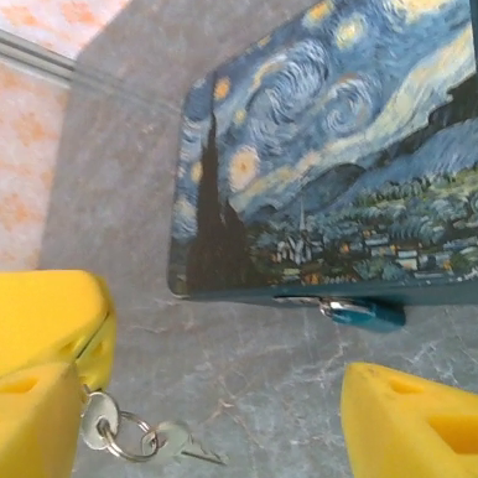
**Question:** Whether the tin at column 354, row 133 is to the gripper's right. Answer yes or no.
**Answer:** Yes.

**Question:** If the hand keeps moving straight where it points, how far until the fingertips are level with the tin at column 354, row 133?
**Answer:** 10.7 centimetres.

